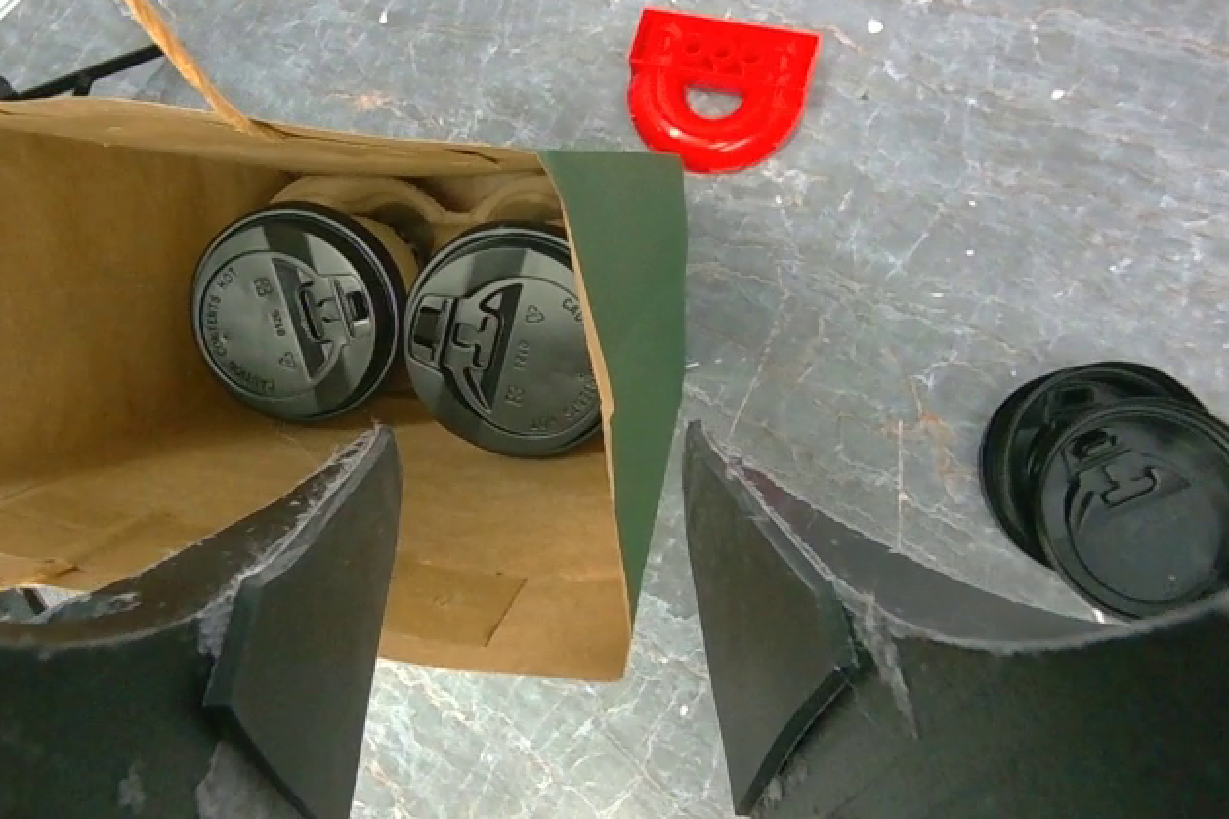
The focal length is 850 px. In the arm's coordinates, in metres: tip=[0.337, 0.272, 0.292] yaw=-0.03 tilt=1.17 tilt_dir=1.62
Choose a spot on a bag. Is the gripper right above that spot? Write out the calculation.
Bag: pixel (8, 223)
Where the gripper would land: (652, 539)
Offset right in the picture ≈ -0.190 m
Offset up in the picture ≈ 0.089 m
Picture right, in the arm's axes = (cos(yaw), sin(yaw)) = (cos(-0.03), sin(-0.03)) = (1.000, -0.030)
Picture up, in the arm's axes = (-sin(yaw), cos(yaw)) = (0.030, 1.000)
Move = offset right × picture right + offset up × picture up = -0.190 × (1.000, -0.030) + 0.089 × (0.030, 1.000) = (-0.187, 0.095) m
Goal = tip + move = (0.337, 0.272) + (-0.187, 0.095) = (0.150, 0.367) m
Distance to move = √((-0.187)² + 0.095²) = 0.210 m
Lined up (within 0.02 m)? 0.210 ≥ 0.02, so no
